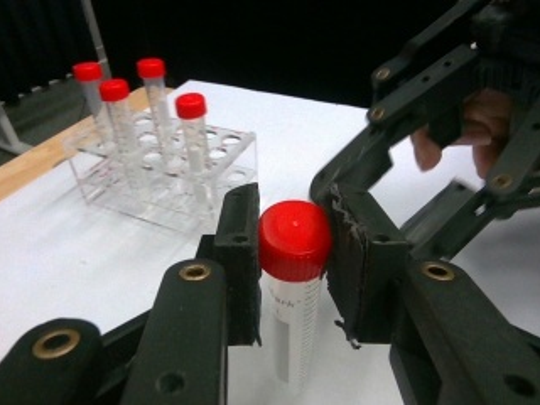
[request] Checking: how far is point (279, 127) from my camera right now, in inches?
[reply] Estimated at 18.8 inches.
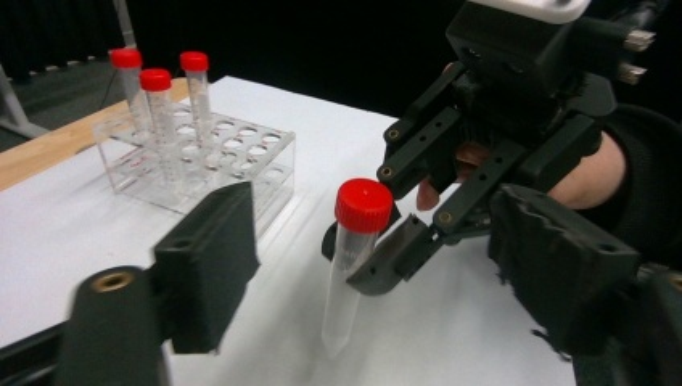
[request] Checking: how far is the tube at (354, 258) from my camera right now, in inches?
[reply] Estimated at 5.6 inches.
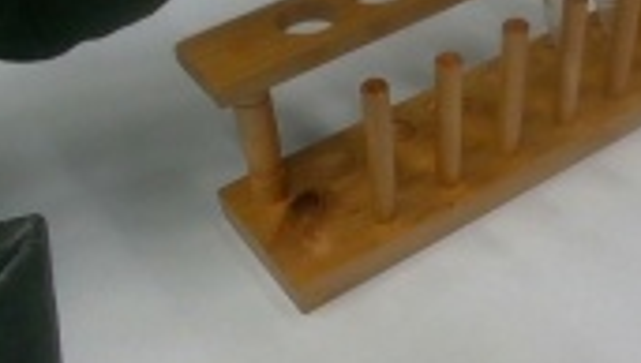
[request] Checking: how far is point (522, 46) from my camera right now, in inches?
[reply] Estimated at 11.4 inches.
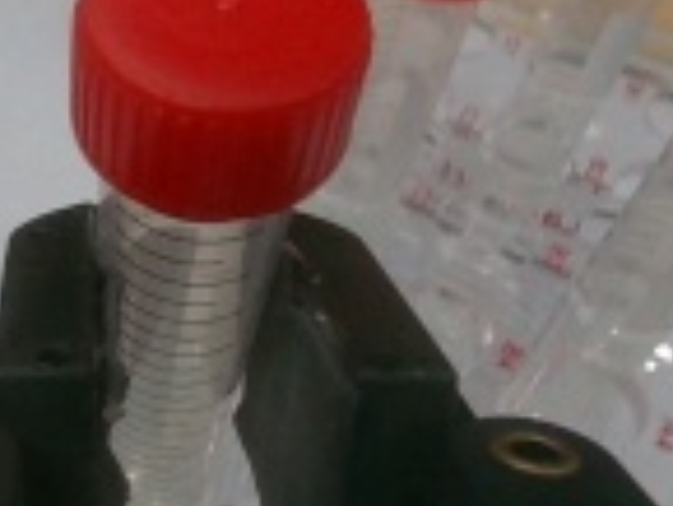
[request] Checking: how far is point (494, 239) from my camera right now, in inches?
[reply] Estimated at 7.3 inches.
